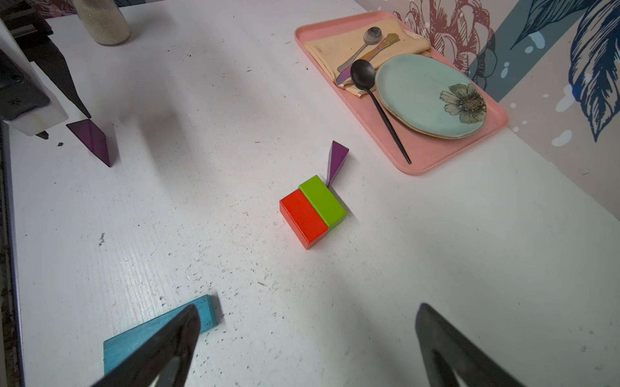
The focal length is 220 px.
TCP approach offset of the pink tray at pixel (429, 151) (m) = 0.280
